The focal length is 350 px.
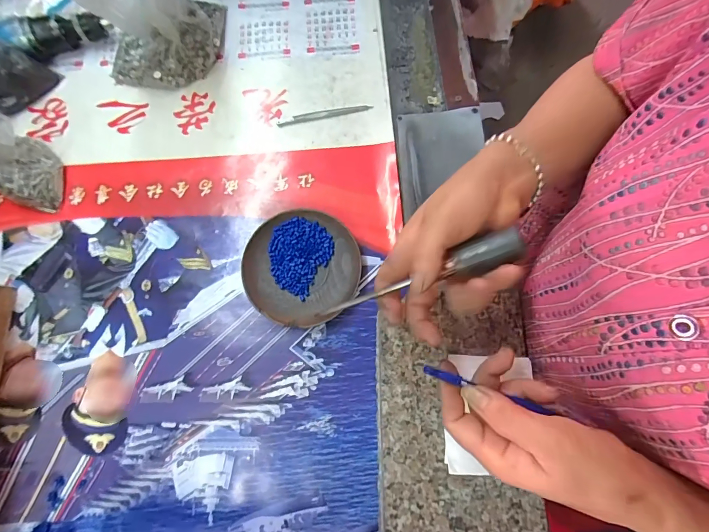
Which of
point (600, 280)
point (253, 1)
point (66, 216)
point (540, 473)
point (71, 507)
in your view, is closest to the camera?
point (540, 473)

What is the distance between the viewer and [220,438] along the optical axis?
0.327m

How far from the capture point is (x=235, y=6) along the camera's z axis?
43.5 cm

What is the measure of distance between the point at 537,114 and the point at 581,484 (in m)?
0.283

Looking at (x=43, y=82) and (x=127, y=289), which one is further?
(x=43, y=82)

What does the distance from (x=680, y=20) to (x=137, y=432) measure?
1.761 ft

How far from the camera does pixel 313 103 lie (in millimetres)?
401

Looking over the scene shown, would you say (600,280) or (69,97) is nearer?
(600,280)

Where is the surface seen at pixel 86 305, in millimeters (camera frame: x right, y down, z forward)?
(-270, 40, 354)

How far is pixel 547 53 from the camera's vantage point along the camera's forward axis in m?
1.185

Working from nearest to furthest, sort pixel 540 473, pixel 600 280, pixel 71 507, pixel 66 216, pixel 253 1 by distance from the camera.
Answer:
pixel 540 473
pixel 600 280
pixel 71 507
pixel 66 216
pixel 253 1

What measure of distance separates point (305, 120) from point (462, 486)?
39.3cm

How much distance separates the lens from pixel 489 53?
1142 mm

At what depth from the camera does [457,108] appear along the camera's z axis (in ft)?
1.288

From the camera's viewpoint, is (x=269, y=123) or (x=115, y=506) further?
(x=269, y=123)

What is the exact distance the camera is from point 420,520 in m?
0.289

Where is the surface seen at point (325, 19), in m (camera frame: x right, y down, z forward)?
(-0.036, -0.303, 0.430)

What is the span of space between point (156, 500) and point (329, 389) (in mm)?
182

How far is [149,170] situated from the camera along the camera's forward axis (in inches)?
15.22

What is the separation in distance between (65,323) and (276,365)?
0.708ft

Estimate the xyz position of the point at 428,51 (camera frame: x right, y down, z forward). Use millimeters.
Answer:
(88, -256, 418)

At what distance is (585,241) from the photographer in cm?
25.9

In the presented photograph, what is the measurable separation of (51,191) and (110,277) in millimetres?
114
